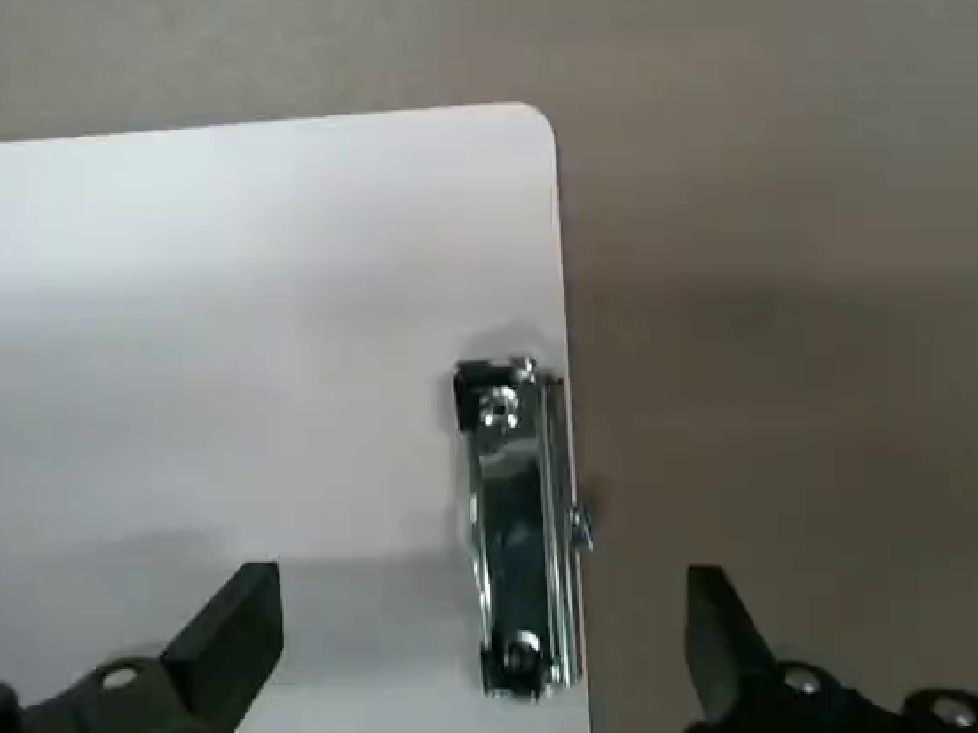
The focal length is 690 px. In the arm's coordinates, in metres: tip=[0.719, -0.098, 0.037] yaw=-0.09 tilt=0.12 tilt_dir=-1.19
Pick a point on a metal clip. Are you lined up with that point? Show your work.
Metal clip: at (531, 533)
Where the gripper would land: (489, 525)
Offset right in the picture: about 0.010 m
Offset up in the picture: about -0.002 m
Picture right, in the arm's axes = (cos(yaw), sin(yaw)) = (cos(-0.09), sin(-0.09)) = (0.996, -0.090)
Picture up, in the arm's axes = (-sin(yaw), cos(yaw)) = (0.090, 0.996)
Move = offset right * picture right + offset up * picture up = 0.010 * (0.996, -0.090) + (-0.002) * (0.090, 0.996) = (0.010, -0.003) m
New position = tip + move = (0.719, -0.098) + (0.010, -0.003) = (0.729, -0.101) m
Distance to move = sqrt(0.010^2 + (-0.003)^2) = 0.010 m
Lined up (within 0.02 m)? 0.010 < 0.02, so yes
